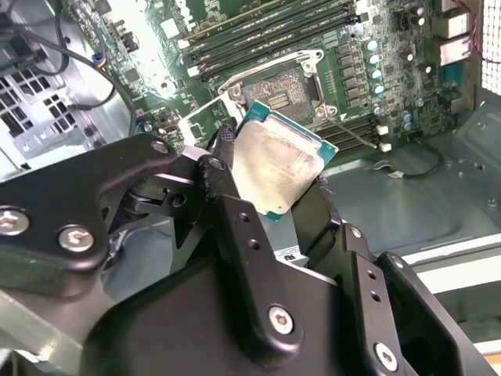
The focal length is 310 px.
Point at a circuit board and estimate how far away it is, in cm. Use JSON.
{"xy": [329, 63], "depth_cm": 28.2}
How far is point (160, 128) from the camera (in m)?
0.32
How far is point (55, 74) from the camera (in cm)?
27.9
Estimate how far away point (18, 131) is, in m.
0.25
